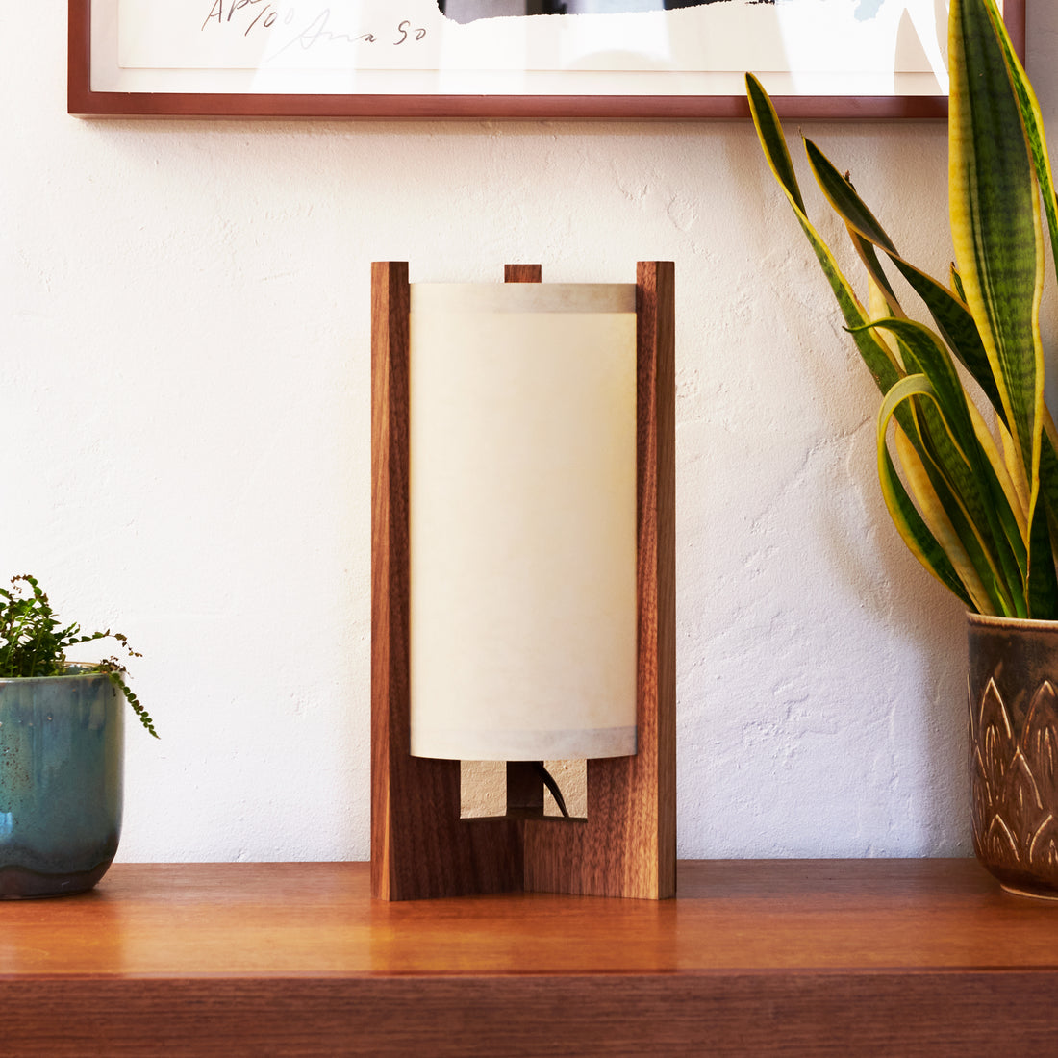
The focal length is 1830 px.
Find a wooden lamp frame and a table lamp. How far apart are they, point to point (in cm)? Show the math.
Wooden lamp frame: at (435, 785), depth ≈ 110.0 cm
Table lamp: at (525, 579), depth ≈ 106.8 cm
Gap in the image plane ≈ 13.6 cm
Depth gap = 110.0 - 106.8 = 3.2 cm
Total distance = √(gap in the image plane² + depth gap²) = √(13.6² + 3.2²) = 14.0 cm
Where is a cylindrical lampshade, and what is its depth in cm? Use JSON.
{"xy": [522, 520], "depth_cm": 106.9}
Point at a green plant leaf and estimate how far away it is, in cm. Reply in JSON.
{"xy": [818, 245], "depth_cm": 113.5}
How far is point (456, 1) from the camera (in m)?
1.201
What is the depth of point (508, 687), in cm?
106.6
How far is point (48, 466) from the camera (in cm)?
121.1
